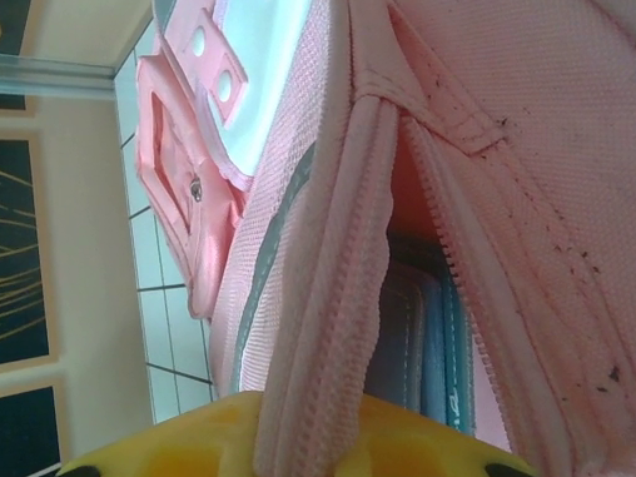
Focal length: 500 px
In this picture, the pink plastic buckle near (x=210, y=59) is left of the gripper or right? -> left
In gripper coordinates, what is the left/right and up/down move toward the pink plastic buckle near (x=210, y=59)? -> left by 0.032 m / up by 0.043 m
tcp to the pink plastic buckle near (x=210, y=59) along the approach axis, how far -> 0.157 m
